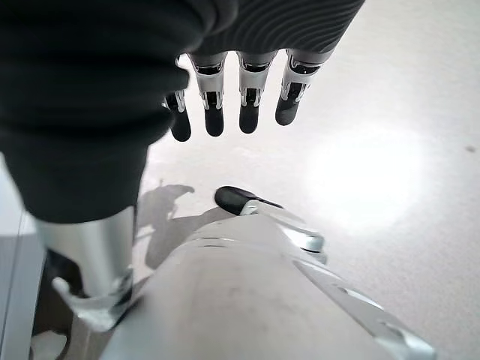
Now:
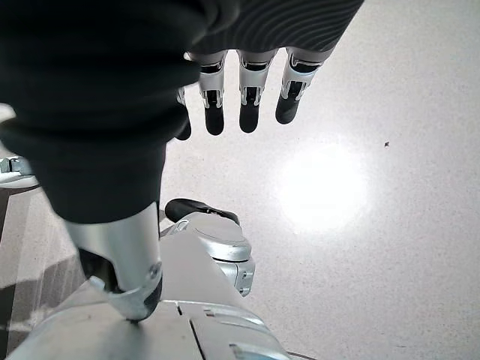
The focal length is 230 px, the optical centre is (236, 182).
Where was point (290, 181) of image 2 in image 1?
[348, 181]
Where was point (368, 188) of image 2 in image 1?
[436, 198]
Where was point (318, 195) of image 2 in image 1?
[377, 199]
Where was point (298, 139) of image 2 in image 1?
[363, 138]
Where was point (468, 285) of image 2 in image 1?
out of view
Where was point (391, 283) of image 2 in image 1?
[445, 301]
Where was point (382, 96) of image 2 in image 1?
[470, 96]
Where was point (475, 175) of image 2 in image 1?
out of view
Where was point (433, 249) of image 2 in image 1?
out of view
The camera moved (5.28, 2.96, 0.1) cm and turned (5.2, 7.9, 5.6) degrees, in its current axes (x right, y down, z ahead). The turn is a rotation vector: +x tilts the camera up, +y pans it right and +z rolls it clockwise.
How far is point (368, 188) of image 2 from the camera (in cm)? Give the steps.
Same point in image 1: (436, 198)
Lens distortion: small
Corrected for the turn = (436, 198) rotated by (-5.2, -7.9, -5.6) degrees = (389, 200)
Parallax in x = 389 − 368 = 21 px
Pixels from centre = 389 − 236 = 153 px
Depth = (focal length × move right − pixels from centre × move ahead) / parallax = (230 × 5.28 − 153 × 0.1) / 21 = (1214.4 − 15.3) / 21 = 1199.1 / 21 = 57.1 cm
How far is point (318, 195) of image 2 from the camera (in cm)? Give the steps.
Same point in image 1: (377, 199)
Lens distortion: small
Corrected for the turn = (377, 199) rotated by (-5.2, -7.9, -5.6) degrees = (339, 207)
Parallax in x = 339 − 318 = 21 px
Pixels from centre = 339 − 236 = 103 px
Depth = (focal length × move right − pixels from centre × move ahead) / parallax = (230 × 5.28 − 103 × 0.1) / 21 = (1214.4 − 10.3) / 21 = 1204.1 / 21 = 57.3 cm
